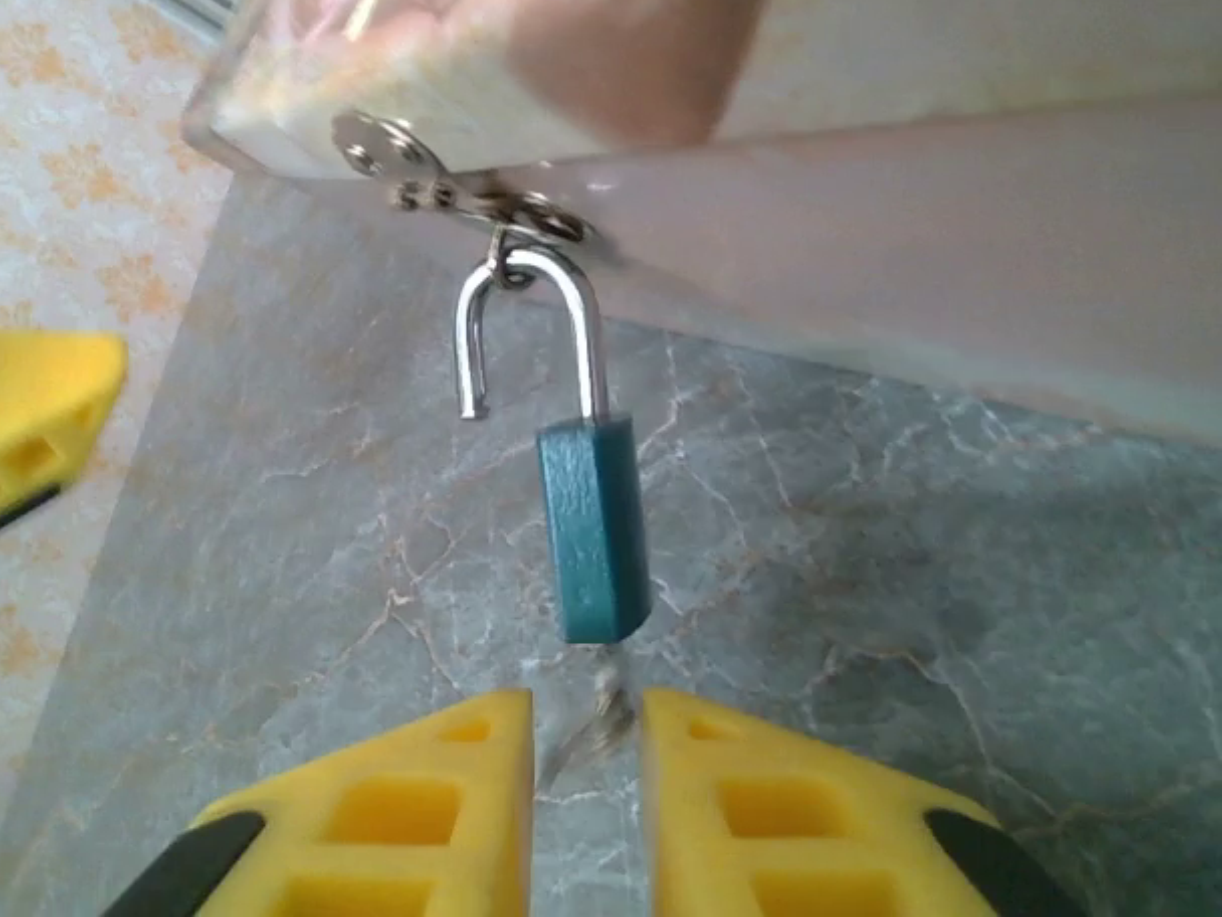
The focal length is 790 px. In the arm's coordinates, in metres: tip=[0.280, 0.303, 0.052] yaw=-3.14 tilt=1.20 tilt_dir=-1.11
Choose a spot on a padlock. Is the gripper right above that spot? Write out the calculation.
Padlock: at (593, 527)
Going straight down, the gripper lands at: (778, 753)
Offset right in the picture ≈ 0.014 m (as if seen from straight overhead; perspective puts the point's pixel left of the landing spot)
Offset up in the picture ≈ 0.017 m
Picture right, in the arm's axes = (cos(yaw), sin(yaw)) = (cos(-3.14), sin(-3.14)) = (-1.000, -0.002)
Picture up, in the arm's axes = (-sin(yaw), cos(yaw)) = (0.002, -1.000)
Move = offset right × picture right + offset up × picture up = 0.014 × (-1.000, -0.002) + 0.017 × (0.002, -1.000) = (-0.014, -0.017) m
New position = tip + move = (0.280, 0.303) + (-0.014, -0.017) = (0.266, 0.286) m
Distance to move = √((-0.014)² + (-0.017)²) = 0.022 m
Lined up (within 0.02 m)? 0.022 ≥ 0.02, so no
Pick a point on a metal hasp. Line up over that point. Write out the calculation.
Metal hasp: at (441, 194)
Going straight down, the gripper lands at: (778, 753)
Offset right in the picture ≈ 0.009 m (as if seen from straight overhead; perspective puts the point's pixel left of the landing spot)
Offset up in the picture ≈ 0.058 m
Picture right, in the arm's axes = (cos(yaw), sin(yaw)) = (cos(-3.14), sin(-3.14)) = (-1.000, -0.002)
Picture up, in the arm's axes = (-sin(yaw), cos(yaw)) = (0.002, -1.000)
Move = offset right × picture right + offset up × picture up = 0.009 × (-1.000, -0.002) + 0.058 × (0.002, -1.000) = (-0.009, -0.058) m
New position = tip + move = (0.280, 0.303) + (-0.009, -0.058) = (0.271, 0.245) m
Distance to move = √((-0.009)² + (-0.058)²) = 0.059 m
Lined up before the move (within 0.02 m)? 0.059 ≥ 0.02, so no
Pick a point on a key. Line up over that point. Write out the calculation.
Key: at (579, 732)
Going straight down, the gripper lands at: (778, 753)
Offset right in the picture ≈ -0.042 m
Offset up in the picture ≈ 0.008 m
Picture right, in the arm's axes = (cos(yaw), sin(yaw)) = (cos(-3.14), sin(-3.14)) = (-1.000, -0.002)
Picture up, in the arm's axes = (-sin(yaw), cos(yaw)) = (0.002, -1.000)
Move = offset right × picture right + offset up × picture up = -0.042 × (-1.000, -0.002) + 0.008 × (0.002, -1.000) = (0.042, -0.008) m
New position = tip + move = (0.280, 0.303) + (0.042, -0.008) = (0.322, 0.295) m
Distance to move = √(0.042² + (-0.008)²) = 0.043 m
Lined up before the move (within 0.02 m)? 0.043 ≥ 0.02, so no
